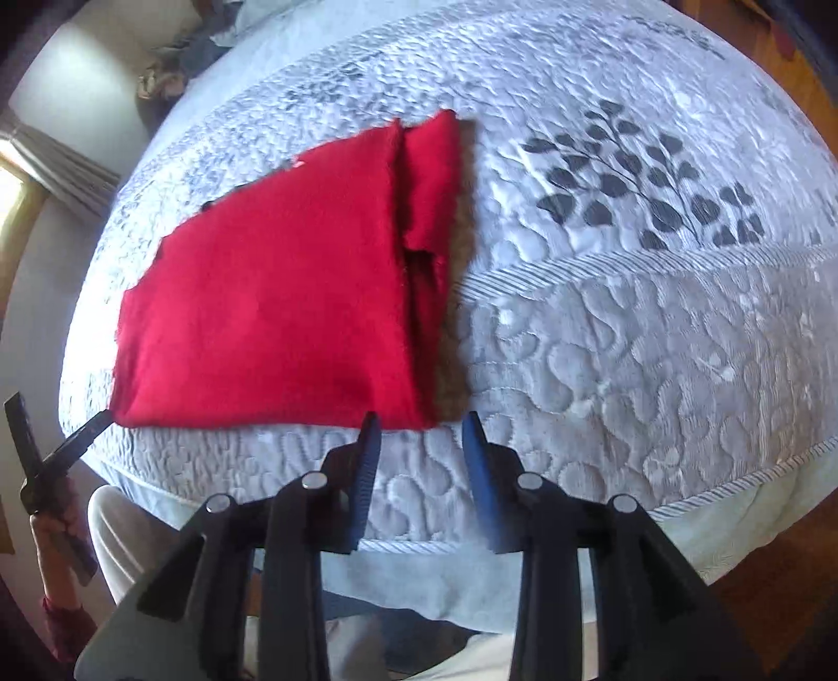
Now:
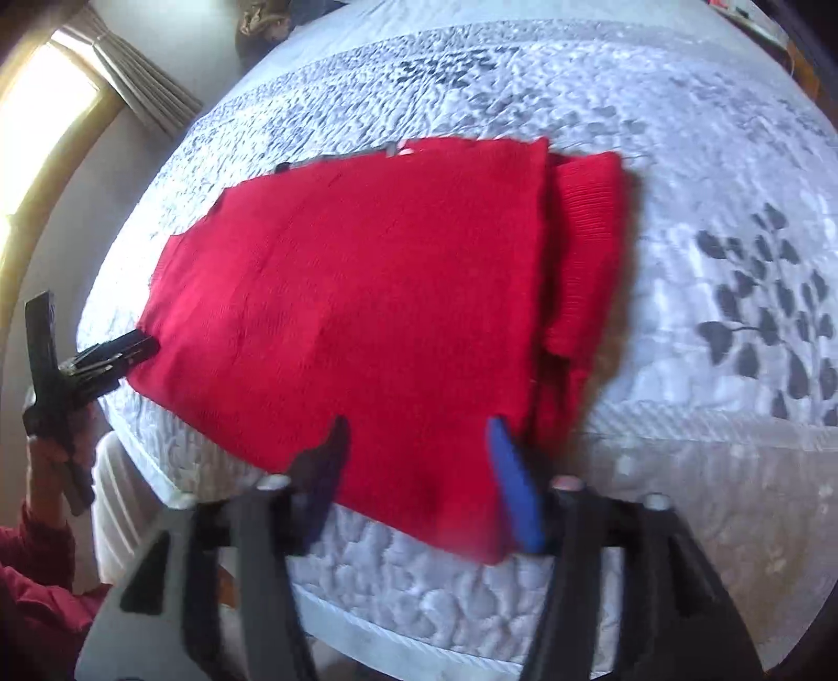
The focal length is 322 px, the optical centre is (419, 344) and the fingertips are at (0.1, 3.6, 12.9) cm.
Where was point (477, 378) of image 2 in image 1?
[367, 289]
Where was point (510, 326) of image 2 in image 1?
[380, 249]
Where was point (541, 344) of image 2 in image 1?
[402, 248]
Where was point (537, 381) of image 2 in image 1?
[408, 275]
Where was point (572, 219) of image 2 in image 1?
[418, 165]
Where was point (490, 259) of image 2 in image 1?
[361, 212]
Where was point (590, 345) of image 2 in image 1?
[444, 240]
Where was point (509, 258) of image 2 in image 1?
[374, 207]
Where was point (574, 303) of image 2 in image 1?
[422, 217]
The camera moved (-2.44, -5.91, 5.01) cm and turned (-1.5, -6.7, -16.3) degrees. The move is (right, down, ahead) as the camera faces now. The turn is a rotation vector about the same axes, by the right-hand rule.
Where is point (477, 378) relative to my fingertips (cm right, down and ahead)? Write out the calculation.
Match in image 1: (367, 289)
Lens distortion: small
Without the rotation = (367, 289) rotated by (1.5, 6.7, 16.3) degrees = (423, 274)
Disparity in y = 274 - 378 = -104 px
Pixels from centre = 274 - 344 = -70 px
Depth = (focal length * move down - pixels from centre * move ahead) / disparity = (322 * (-5.91) - (-70) * 5.01) / (-104) = (-1903.02 - (-350.7)) / (-104) = -1552.32 / (-104) = 14.9 cm
Right of the camera = (x - centre x) * depth / focal length = (477 - 419) * 14.9 / 322 = 2.7 cm
Down from the camera = (y - centre y) * depth / focal length = (378 - 344) * 14.9 / 322 = 1.6 cm
From the fingertips = (right, down, depth) - fingertips = (2.7, 1.6, 14.9) - (0.1, 3.6, 12.9) = (2.6, -2.0, 2.0) cm
Would closing now pinch that exact spot? no
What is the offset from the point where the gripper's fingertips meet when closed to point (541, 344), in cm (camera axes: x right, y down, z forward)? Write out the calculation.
Match in image 1: (402, 248)
Lens distortion: small
Without the rotation = (402, 248) rotated by (1.5, 6.7, 16.3) degrees = (468, 243)
Disparity in y = 243 - 344 = -101 px
Pixels from centre = 243 - 344 = -101 px
Depth = (focal length * move down - pixels from centre * move ahead) / disparity = (322 * (-5.91) - (-101) * 5.01) / (-101) = (-1903.02 - (-506.01)) / (-101) = -1397.01 / (-101) = 13.8 cm
Right of the camera: about 5.5 cm
Down from the camera: about 0.0 cm
From the fingertips = (right, down, depth) - fingertips = (5.5, 0.0, 13.8) - (0.1, 3.6, 12.9) = (5.4, -3.6, 0.9) cm
Would closing now pinch that exact spot? no
